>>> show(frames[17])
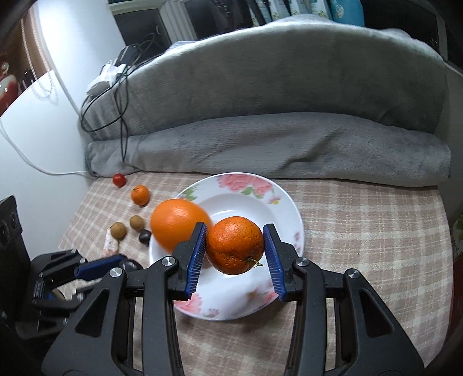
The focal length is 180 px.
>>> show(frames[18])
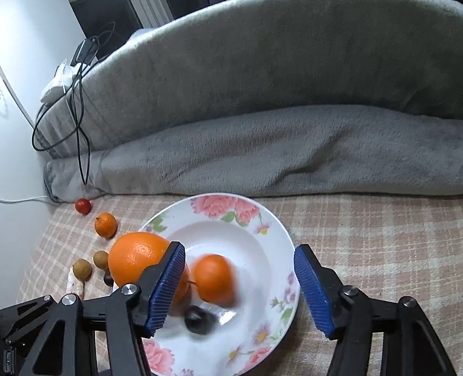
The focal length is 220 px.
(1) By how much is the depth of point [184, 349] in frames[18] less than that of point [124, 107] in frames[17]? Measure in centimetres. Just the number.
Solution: 16.3
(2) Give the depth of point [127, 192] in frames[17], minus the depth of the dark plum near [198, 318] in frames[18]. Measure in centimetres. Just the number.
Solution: 19.2
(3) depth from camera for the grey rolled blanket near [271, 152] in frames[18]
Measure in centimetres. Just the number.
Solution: 21.8
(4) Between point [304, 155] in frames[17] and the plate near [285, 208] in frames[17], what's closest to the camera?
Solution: plate near [285, 208] in frames[17]
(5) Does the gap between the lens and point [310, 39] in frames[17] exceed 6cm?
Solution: Yep
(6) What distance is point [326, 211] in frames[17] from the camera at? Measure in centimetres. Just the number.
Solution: 19.8
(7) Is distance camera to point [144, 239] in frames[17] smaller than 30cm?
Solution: Yep
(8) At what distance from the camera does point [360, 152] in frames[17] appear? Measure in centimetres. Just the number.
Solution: 18.2
